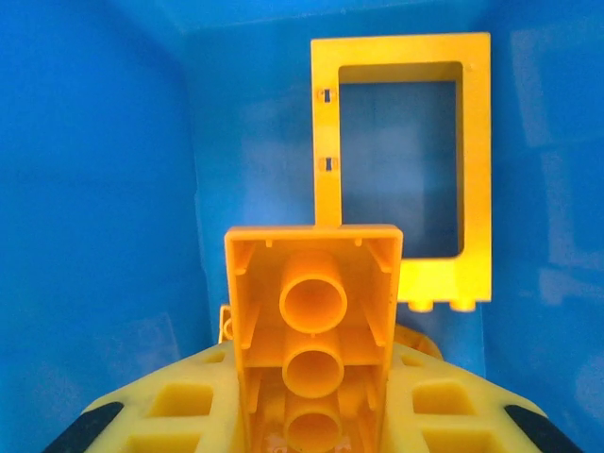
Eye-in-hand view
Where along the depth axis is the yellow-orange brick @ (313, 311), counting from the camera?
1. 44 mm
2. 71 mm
2.
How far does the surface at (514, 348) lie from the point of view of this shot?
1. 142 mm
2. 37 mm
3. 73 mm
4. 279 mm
1.
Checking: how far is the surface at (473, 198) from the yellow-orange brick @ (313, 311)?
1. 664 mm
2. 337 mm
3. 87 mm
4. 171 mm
3.
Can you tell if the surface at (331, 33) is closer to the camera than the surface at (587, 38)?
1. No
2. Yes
1.
